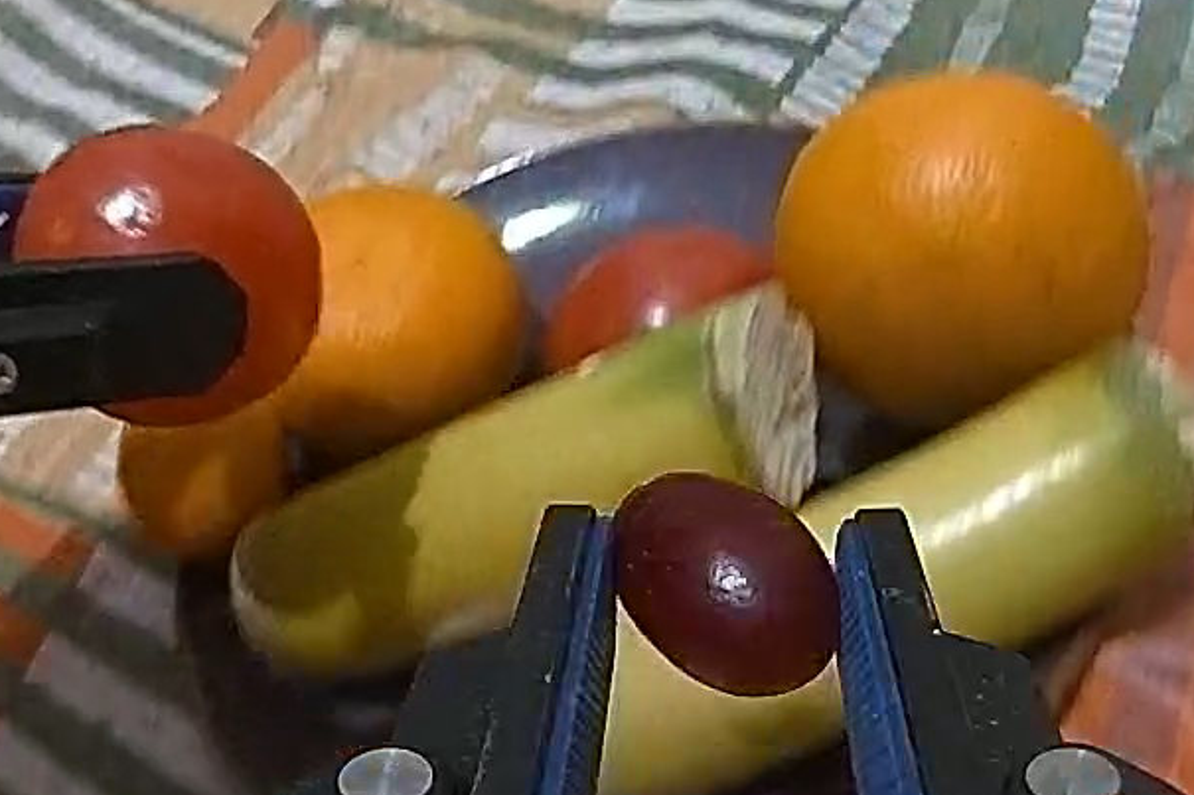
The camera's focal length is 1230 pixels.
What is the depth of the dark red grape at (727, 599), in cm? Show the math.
Physical size: about 2.2 cm
Endpoints: (727, 482), (727, 693)
Size in pixels = 693 - 482 = 211 px
Distance = focal length * physical size / size in pixels = 1230 * 2.2 / 211 = 12.8 cm
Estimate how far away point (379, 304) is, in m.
0.237
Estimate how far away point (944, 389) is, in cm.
20.2
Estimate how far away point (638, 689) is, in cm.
18.2
